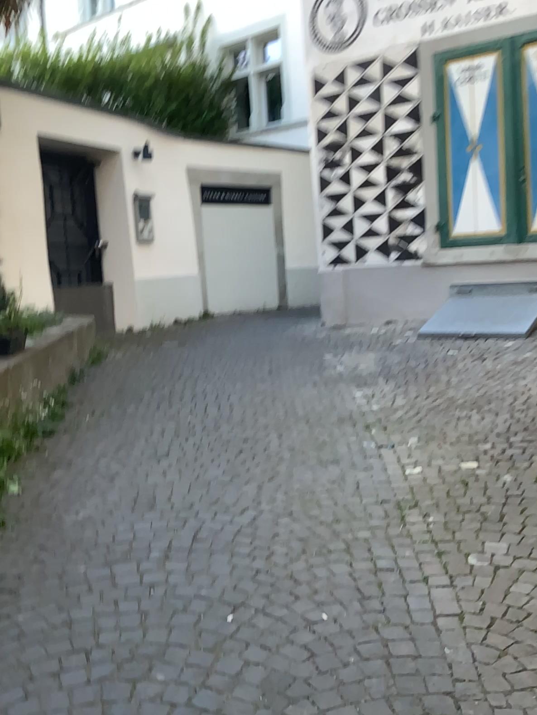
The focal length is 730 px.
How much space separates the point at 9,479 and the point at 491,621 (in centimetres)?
219

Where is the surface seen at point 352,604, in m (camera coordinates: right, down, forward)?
(0.27, 0.79, 2.36)

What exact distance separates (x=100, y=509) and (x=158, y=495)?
0.27 metres

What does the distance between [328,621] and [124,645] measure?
0.62m

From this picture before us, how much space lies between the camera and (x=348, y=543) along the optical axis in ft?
9.13

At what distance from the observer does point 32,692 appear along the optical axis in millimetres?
1943

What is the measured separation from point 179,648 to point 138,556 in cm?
58

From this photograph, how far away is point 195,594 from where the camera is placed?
2419mm

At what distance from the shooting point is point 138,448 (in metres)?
3.89

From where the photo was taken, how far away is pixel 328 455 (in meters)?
3.80

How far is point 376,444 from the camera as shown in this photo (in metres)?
3.95

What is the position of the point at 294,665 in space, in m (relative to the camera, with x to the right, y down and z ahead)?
(0.07, 0.86, 2.05)

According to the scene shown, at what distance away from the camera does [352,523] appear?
9.73ft

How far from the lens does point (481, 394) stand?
184 inches

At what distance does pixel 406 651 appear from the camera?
6.92 feet

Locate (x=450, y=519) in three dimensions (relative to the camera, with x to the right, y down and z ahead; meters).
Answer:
(0.73, 0.65, 2.95)
